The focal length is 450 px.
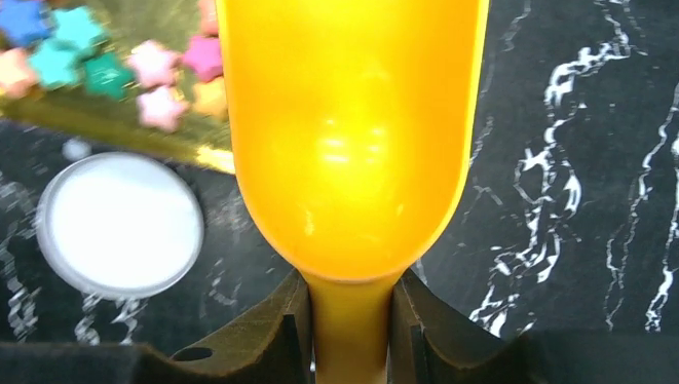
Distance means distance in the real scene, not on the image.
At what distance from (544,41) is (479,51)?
21.1 centimetres

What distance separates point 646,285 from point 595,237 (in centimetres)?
6.5

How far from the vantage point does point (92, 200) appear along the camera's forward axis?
258mm

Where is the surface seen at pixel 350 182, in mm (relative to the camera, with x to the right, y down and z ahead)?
(3, -2, 114)

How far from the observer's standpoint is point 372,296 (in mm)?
117

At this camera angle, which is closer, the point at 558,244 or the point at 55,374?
the point at 55,374

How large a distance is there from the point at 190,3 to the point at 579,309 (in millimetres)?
328

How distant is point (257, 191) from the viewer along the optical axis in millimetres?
117

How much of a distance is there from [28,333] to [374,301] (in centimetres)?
25.4

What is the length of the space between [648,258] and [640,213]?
38 millimetres

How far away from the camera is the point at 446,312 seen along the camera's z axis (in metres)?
0.095

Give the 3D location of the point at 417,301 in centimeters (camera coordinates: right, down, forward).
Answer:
(1.9, 2.6, 10.3)

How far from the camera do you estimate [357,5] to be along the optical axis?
3.79 inches

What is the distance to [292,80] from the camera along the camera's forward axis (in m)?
0.106

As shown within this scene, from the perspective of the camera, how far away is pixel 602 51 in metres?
0.283

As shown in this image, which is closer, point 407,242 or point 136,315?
point 407,242

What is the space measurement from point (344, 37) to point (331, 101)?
15mm

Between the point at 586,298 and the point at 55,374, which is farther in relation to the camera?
the point at 586,298

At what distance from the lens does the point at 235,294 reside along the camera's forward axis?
0.925 feet

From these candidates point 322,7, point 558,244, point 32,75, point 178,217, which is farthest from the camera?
point 558,244

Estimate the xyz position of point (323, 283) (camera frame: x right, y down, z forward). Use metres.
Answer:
(-0.004, 0.024, 0.117)

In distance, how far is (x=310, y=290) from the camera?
12.2cm

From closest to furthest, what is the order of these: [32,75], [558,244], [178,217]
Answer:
1. [32,75]
2. [178,217]
3. [558,244]
